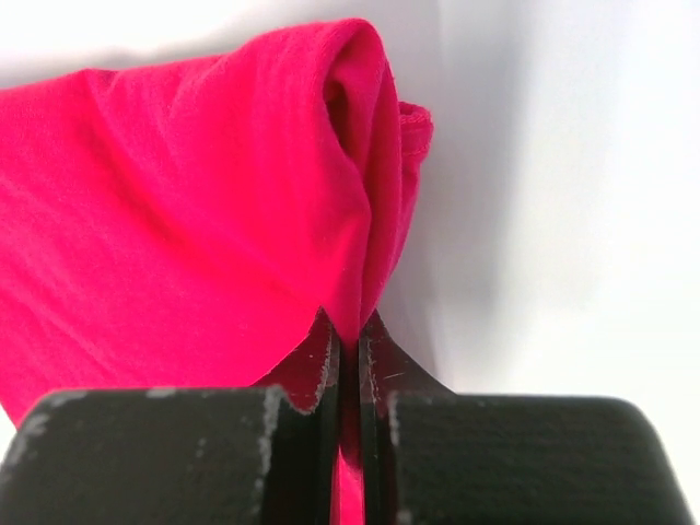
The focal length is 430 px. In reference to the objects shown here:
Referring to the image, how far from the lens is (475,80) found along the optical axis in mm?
125

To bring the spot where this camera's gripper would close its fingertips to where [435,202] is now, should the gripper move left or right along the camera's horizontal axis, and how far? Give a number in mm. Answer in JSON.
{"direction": "right", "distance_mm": 28}

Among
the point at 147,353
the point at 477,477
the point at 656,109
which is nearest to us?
the point at 477,477

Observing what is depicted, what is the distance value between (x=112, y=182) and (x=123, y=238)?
0.073ft

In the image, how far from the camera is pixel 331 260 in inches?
4.86

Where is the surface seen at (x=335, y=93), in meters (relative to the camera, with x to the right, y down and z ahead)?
(-0.005, -0.046, 0.113)

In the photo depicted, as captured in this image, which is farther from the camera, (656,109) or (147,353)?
(147,353)

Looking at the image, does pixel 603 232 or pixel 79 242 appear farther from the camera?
pixel 79 242

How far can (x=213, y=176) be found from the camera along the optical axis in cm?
14.3

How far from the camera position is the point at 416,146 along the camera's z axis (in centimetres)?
12.6

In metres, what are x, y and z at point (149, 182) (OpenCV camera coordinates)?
(-0.077, -0.031, 0.158)

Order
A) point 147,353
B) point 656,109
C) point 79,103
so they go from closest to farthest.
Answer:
1. point 656,109
2. point 79,103
3. point 147,353

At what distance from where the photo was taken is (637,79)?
0.366ft

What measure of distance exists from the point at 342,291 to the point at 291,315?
0.124 feet

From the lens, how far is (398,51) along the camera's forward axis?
12.9cm

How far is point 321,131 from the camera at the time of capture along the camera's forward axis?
11.2 cm

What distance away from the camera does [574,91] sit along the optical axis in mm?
117

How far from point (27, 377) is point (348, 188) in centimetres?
20.5

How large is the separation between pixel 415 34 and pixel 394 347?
0.091m

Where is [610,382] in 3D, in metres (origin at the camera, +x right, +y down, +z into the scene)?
(0.087, 0.040, 0.145)

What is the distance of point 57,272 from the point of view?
0.186 meters

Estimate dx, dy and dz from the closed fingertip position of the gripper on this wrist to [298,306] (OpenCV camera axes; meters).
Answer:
(-0.019, -0.003, 0.000)

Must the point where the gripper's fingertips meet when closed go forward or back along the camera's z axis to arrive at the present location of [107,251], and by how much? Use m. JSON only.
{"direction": "forward", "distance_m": 0.024}

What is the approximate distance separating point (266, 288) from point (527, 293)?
90 millimetres

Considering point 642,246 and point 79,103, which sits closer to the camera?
point 642,246

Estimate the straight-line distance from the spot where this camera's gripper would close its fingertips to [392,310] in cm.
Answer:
2.0

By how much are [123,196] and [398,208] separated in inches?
4.38
